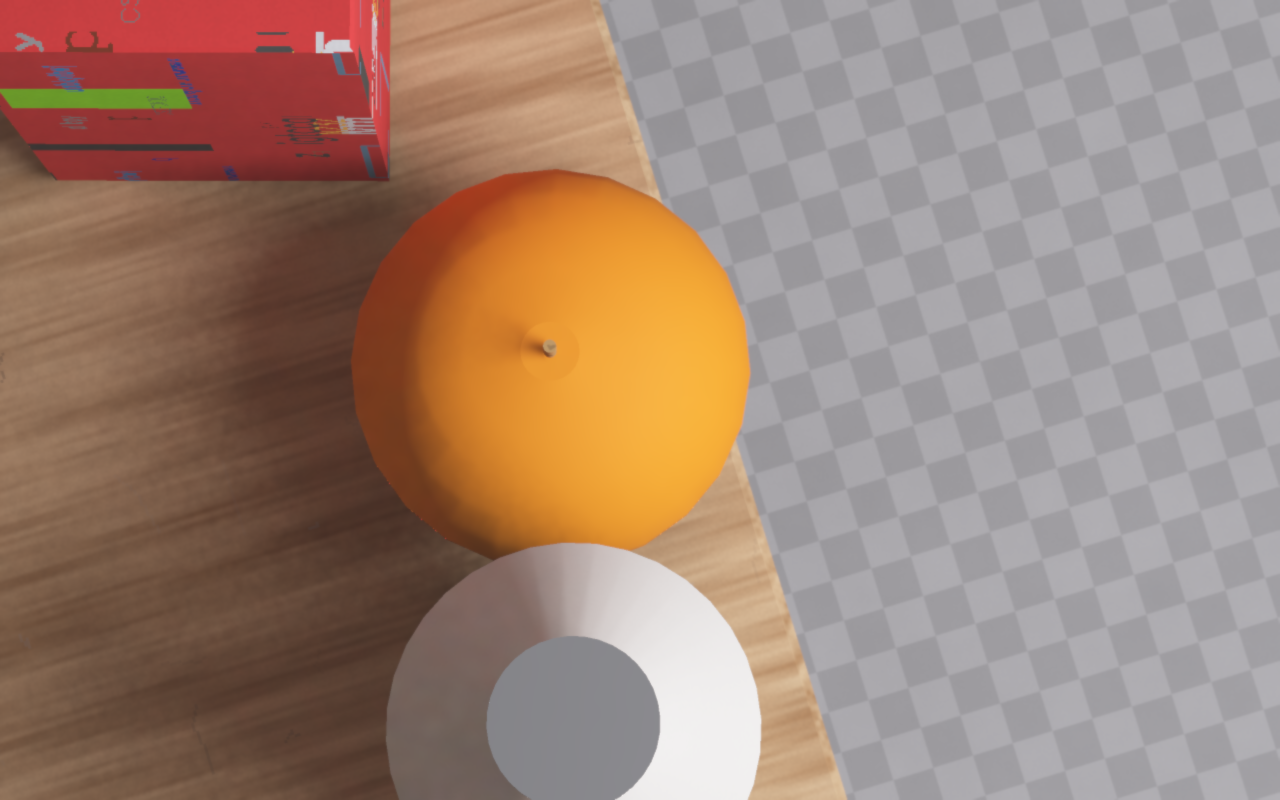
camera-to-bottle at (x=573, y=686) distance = 0.872 meters
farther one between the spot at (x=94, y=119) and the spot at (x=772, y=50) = the spot at (x=772, y=50)
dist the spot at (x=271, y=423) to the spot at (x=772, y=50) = 0.842 meters
